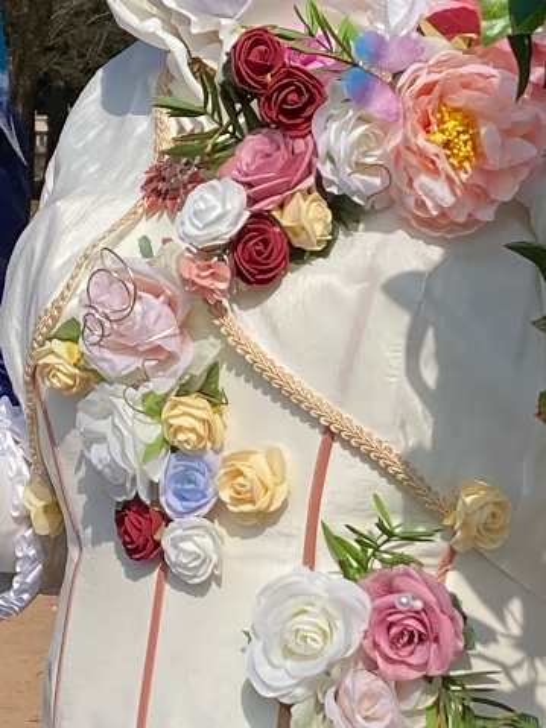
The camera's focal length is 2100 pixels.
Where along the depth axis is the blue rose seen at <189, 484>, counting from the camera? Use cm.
I'd say 123.0 centimeters.
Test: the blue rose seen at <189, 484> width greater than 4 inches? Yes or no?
no
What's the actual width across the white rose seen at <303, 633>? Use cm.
7.9 centimeters or so.
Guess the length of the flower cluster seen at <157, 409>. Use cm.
Probably 20.2 centimeters.
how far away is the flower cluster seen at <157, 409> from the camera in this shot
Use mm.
Its depth is about 1242 millimeters.
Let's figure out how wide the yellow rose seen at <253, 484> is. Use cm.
Around 4.1 centimeters, I'd say.
